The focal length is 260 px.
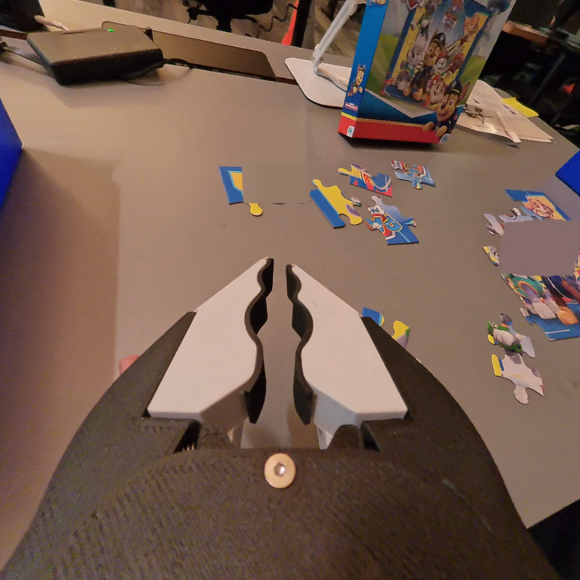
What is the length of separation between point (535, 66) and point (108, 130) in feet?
9.80

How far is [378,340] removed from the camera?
0.09m

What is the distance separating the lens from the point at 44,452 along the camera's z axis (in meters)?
0.13

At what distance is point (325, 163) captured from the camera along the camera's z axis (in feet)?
1.10

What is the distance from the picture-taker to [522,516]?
0.552 feet

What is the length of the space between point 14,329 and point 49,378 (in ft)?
0.13

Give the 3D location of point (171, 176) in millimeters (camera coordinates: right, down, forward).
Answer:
(-116, -110, 256)

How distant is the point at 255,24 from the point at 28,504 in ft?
12.05

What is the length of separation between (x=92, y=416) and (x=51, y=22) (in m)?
0.53

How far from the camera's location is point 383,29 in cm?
29.4

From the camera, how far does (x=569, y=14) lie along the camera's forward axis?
84.65 inches

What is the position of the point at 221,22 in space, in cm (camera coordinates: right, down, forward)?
(-43.6, -168.8, 167.1)

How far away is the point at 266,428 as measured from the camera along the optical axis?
0.525ft

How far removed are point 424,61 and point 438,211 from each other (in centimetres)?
18.5

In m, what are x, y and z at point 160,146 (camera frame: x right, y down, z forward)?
(-0.138, -0.152, 0.277)

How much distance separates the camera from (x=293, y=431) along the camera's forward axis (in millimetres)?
163

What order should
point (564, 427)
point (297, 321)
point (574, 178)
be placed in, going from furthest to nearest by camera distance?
point (574, 178) > point (564, 427) > point (297, 321)

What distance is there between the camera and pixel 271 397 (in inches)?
6.71

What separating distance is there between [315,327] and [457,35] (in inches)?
17.44

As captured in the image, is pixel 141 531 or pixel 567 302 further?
pixel 567 302

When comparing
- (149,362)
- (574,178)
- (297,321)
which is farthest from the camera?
(574,178)

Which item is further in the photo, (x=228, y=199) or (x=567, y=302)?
(x=567, y=302)

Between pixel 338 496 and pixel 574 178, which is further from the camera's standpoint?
pixel 574 178
